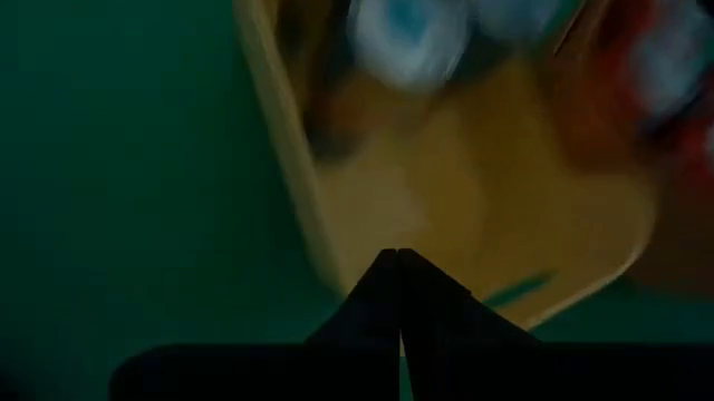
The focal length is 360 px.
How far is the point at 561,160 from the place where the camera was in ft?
0.768

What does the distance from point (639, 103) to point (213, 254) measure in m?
0.274

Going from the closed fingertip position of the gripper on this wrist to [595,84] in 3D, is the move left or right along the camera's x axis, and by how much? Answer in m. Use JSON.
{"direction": "right", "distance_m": 0.133}

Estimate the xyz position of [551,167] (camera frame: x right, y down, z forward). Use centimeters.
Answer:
(12.7, -2.4, 23.8)

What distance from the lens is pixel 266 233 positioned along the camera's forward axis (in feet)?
0.793

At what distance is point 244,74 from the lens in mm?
252

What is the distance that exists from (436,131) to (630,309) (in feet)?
0.879

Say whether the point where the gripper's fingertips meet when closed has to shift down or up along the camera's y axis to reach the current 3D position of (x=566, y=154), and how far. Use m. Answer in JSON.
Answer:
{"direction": "up", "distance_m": 0.051}

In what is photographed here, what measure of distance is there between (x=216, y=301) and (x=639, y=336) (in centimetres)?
38.6

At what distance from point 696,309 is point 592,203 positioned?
0.938 ft

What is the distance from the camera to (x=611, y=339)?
13.14 inches

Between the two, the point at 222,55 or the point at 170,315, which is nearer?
the point at 170,315

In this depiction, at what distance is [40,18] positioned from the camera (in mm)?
216

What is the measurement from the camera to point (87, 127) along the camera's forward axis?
215mm

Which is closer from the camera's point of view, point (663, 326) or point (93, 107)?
point (93, 107)

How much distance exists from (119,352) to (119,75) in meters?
0.168

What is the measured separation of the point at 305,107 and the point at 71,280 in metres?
0.167

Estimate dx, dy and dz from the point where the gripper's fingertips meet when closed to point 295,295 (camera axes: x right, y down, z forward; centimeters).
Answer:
(-5.3, 4.3, 13.2)

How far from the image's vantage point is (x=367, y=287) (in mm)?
78

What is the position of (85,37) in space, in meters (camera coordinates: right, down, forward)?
(-0.171, -0.104, 0.223)

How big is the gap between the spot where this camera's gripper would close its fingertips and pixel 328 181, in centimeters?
14.3

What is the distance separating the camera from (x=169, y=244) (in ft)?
0.725

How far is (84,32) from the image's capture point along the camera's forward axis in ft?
0.730

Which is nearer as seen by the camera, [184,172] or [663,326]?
[184,172]

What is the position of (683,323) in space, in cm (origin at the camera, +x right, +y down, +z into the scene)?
(33.3, 12.3, 36.7)
